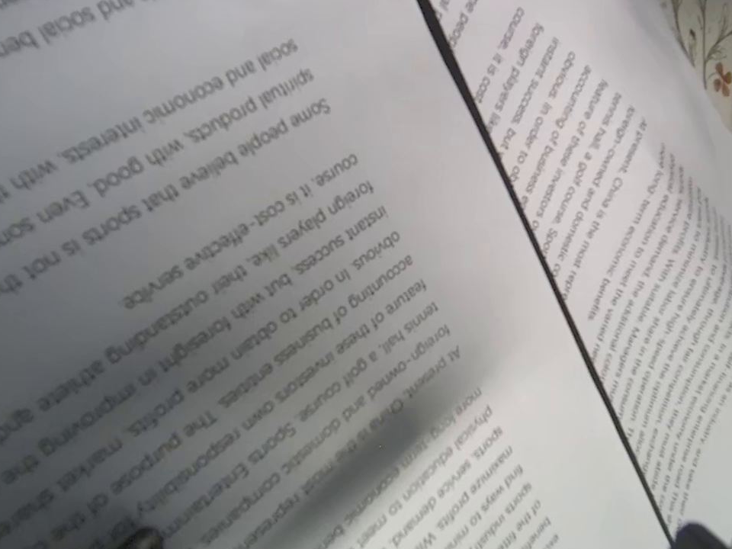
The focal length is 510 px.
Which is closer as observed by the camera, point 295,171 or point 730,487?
point 295,171

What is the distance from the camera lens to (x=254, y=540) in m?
0.110

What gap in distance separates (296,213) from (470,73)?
0.194 feet

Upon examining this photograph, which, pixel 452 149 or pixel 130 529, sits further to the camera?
pixel 452 149

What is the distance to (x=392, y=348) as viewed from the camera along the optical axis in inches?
4.81

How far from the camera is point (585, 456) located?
0.150 meters

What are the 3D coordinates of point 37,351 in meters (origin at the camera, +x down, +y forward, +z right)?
(0.012, 0.095, -0.056)

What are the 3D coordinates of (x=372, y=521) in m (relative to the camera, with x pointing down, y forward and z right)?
(0.054, 0.121, 0.002)

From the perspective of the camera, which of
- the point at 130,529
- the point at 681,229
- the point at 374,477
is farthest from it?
the point at 681,229

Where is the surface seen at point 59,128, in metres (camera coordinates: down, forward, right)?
(-0.024, 0.095, -0.053)

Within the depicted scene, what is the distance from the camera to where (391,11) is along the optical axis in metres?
0.120

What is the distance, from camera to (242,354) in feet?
0.356

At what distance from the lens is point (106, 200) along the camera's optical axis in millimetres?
98

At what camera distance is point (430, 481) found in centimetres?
12.8

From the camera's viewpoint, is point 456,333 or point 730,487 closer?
point 456,333

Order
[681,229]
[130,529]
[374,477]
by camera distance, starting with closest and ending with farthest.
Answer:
[130,529], [374,477], [681,229]

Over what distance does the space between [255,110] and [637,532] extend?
0.165 meters

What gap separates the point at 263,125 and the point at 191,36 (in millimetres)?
20

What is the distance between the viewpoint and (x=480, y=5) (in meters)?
0.132

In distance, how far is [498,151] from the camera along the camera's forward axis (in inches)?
5.33

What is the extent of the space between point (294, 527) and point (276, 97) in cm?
8.6

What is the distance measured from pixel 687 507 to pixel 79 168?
0.674ft
